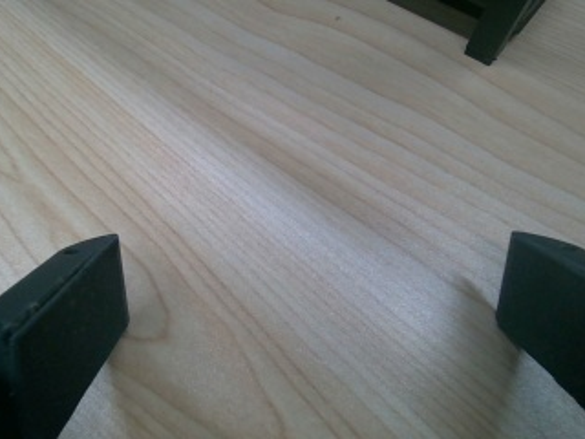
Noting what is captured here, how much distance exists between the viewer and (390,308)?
0.099 meters

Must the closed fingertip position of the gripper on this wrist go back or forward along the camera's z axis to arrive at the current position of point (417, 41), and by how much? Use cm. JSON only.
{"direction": "forward", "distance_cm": 3.1}

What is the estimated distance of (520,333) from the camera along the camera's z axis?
8.4 centimetres

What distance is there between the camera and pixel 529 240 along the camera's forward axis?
0.079 meters

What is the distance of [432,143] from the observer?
123 millimetres

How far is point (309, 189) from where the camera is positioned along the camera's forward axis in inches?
4.47

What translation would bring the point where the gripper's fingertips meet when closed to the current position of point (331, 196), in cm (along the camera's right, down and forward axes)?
(0.8, -1.3, 0.0)

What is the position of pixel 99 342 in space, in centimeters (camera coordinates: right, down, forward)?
(-3.5, 2.3, 7.1)

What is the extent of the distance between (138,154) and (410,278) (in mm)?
85

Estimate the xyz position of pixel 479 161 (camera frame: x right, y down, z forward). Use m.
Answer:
(0.055, -0.017, 0.120)

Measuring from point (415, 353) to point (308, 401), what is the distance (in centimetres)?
2.8

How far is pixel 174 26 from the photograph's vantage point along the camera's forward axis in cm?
14.3

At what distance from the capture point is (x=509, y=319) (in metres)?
0.092

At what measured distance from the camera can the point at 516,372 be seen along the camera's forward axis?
0.307 feet

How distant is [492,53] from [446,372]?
10.5cm

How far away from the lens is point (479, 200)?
0.374 feet

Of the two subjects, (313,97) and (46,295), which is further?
(313,97)

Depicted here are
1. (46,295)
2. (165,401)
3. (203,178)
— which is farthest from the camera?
(203,178)

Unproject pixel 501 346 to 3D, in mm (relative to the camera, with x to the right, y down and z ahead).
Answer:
(49, 30, 96)

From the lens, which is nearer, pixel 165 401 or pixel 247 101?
pixel 165 401

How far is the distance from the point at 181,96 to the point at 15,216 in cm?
6.1

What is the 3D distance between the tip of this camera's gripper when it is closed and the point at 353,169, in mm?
26

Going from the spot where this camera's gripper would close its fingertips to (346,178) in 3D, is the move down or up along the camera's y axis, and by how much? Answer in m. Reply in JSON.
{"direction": "up", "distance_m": 0.018}

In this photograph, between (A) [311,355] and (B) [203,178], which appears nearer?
(A) [311,355]

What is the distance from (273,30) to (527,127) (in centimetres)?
9.1

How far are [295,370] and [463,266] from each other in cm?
5.1

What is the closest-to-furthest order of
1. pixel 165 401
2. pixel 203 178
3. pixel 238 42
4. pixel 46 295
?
pixel 46 295
pixel 165 401
pixel 203 178
pixel 238 42
